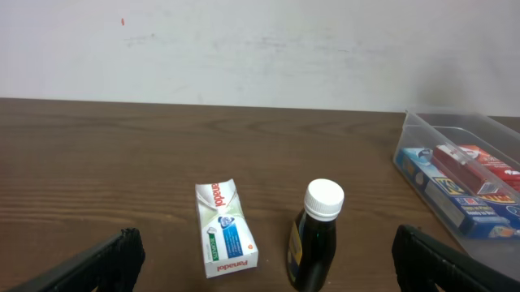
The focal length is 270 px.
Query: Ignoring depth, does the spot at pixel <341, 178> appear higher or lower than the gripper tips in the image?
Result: higher
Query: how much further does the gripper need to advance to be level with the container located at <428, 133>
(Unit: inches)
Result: 10.3
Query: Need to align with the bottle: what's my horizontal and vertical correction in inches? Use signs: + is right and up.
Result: (+1.7, -4.1)
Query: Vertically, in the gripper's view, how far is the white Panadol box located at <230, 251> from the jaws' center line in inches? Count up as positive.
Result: -4.9
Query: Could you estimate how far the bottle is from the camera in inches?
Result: 8.7
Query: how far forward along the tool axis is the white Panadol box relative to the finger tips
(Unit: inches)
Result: 4.3
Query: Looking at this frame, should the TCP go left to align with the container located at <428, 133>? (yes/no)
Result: no
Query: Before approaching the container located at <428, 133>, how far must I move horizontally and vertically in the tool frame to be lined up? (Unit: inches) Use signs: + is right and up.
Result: (+9.0, -2.8)
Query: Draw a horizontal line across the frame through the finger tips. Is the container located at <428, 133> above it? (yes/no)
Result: yes
